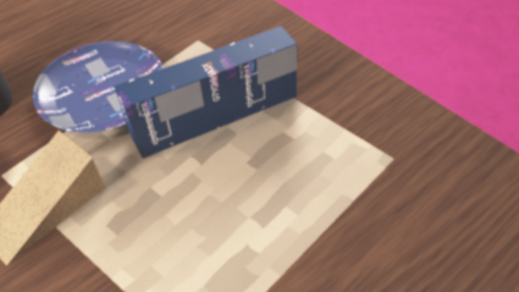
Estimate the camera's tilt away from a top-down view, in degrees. 41°.
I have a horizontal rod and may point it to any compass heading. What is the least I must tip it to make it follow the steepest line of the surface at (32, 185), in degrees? 23°.
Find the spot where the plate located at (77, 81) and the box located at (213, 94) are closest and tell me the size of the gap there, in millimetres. 12 millimetres.
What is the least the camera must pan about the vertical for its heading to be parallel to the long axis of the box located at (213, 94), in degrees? 65°.
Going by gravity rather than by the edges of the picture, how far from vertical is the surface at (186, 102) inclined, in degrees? 0°.
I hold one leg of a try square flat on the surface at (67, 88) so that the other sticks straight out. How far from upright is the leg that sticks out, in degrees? 0°.
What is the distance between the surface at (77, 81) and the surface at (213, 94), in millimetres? 247 millimetres.
